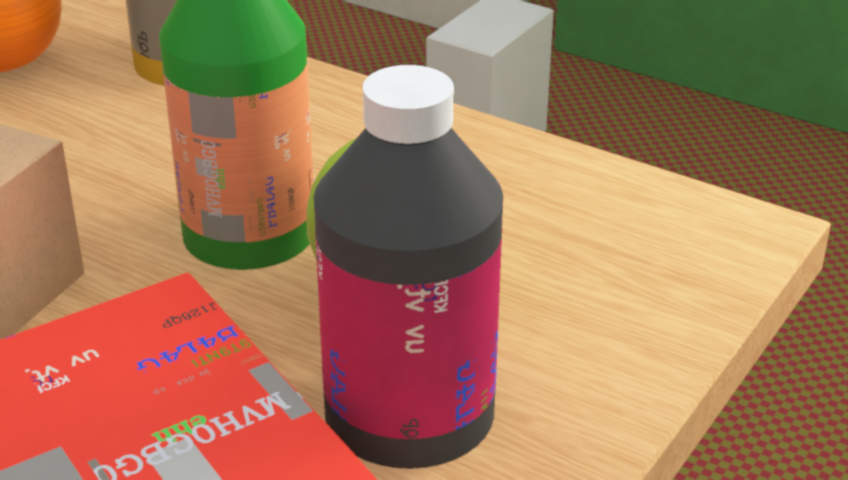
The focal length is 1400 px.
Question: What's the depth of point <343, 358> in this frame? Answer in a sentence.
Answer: Along the camera's viewing axis, point <343, 358> is 499 mm out.

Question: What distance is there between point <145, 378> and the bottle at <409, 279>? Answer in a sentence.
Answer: Between point <145, 378> and the bottle at <409, 279>, the distance is 119 mm.

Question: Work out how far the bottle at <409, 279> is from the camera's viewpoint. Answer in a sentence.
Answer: The bottle at <409, 279> sits 467 mm from the camera.

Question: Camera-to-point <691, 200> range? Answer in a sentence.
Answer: In this image, the depth of point <691, 200> is roughly 667 mm.

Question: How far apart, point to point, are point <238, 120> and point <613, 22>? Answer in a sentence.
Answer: The segment joining point <238, 120> and point <613, 22> has a length of 2104 mm.

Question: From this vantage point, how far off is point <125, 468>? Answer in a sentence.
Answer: The camera sees point <125, 468> at a depth of 482 mm.

